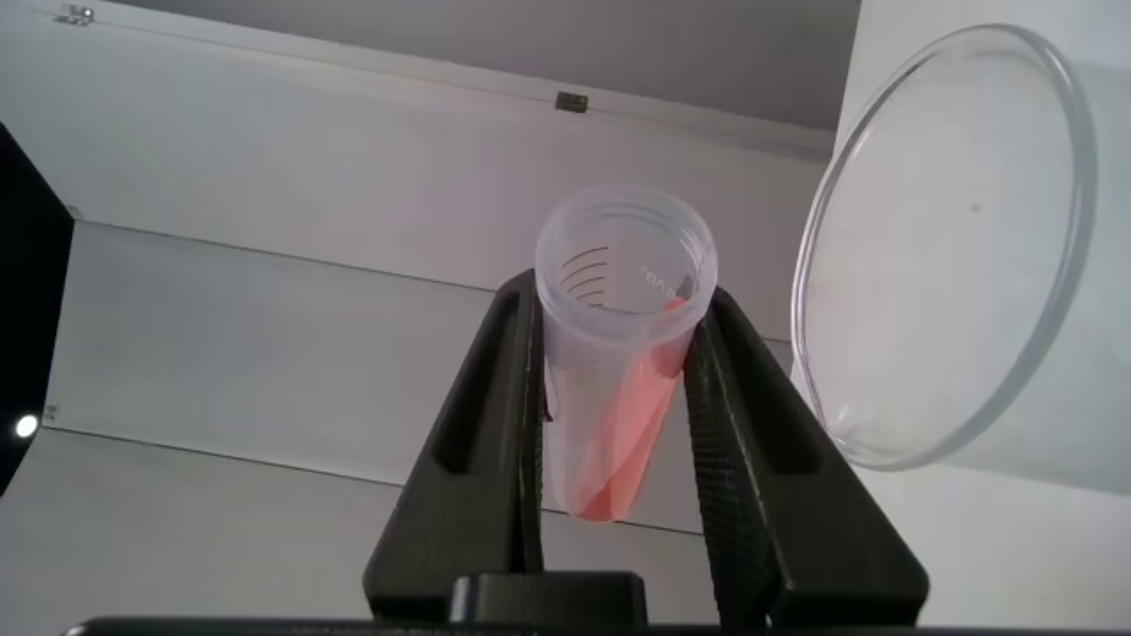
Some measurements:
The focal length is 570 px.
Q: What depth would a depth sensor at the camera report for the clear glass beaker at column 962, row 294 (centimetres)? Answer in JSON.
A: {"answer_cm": 9.5}
